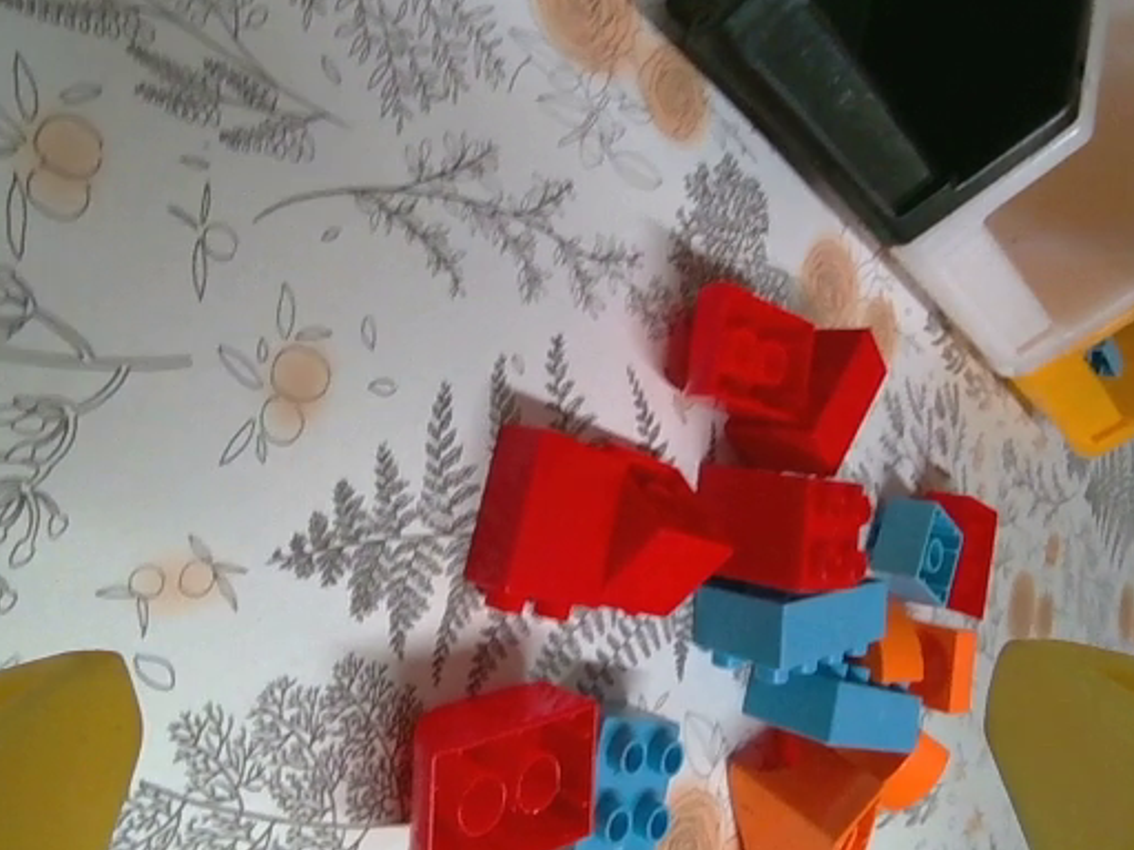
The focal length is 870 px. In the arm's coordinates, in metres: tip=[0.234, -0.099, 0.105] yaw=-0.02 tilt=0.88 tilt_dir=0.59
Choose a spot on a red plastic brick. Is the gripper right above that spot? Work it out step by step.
Red plastic brick: pixel (506, 760)
Spot straight below the gripper: (207, 558)
Offset right in the picture ≈ 0.057 m
Offset up in the picture ≈ -0.050 m
Picture right, in the arm's axes = (cos(yaw), sin(yaw)) = (cos(-0.02), sin(-0.02)) = (1.000, -0.020)
Picture up, in the arm's axes = (-sin(yaw), cos(yaw)) = (0.020, 1.000)
Move = offset right × picture right + offset up × picture up = 0.057 × (1.000, -0.020) + (-0.050) × (0.020, 1.000) = (0.056, -0.051) m
Target = tip + move = (0.234, -0.099) + (0.056, -0.051) = (0.290, -0.150) m
Length of the move = √(0.056² + (-0.051)²) = 0.076 m
Lined up (within 0.02 m)? 0.076 ≥ 0.02, so no
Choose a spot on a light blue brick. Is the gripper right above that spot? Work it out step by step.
Light blue brick: pixel (638, 744)
Spot straight below the gripper: (207, 558)
Offset right in the picture ≈ 0.097 m
Offset up in the picture ≈ -0.057 m
Picture right, in the arm's axes = (cos(yaw), sin(yaw)) = (cos(-0.02), sin(-0.02)) = (1.000, -0.020)
Picture up, in the arm's axes = (-sin(yaw), cos(yaw)) = (0.020, 1.000)
Move = offset right × picture right + offset up × picture up = 0.097 × (1.000, -0.020) + (-0.057) × (0.020, 1.000) = (0.096, -0.059) m
Target = tip + move = (0.234, -0.099) + (0.096, -0.059) = (0.330, -0.158) m
Length of the move = √(0.096² + (-0.059)²) = 0.113 m
Lined up (within 0.02 m)? 0.113 ≥ 0.02, so no
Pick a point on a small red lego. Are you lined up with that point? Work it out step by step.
Small red lego: pixel (743, 355)
Spot straight below the gripper: (207, 558)
Offset right in the picture ≈ 0.142 m
Offset up in the picture ≈ 0.039 m
Picture right, in the arm's axes = (cos(yaw), sin(yaw)) = (cos(-0.02), sin(-0.02)) = (1.000, -0.020)
Picture up, in the arm's axes = (-sin(yaw), cos(yaw)) = (0.020, 1.000)
Move = offset right × picture right + offset up × picture up = 0.142 × (1.000, -0.020) + 0.039 × (0.020, 1.000) = (0.143, 0.036) m
Target = tip + move = (0.234, -0.099) + (0.143, 0.036) = (0.377, -0.063) m
Length of the move = √(0.143² + 0.036²) = 0.147 m
Lined up (within 0.02 m)? 0.147 ≥ 0.02, so no
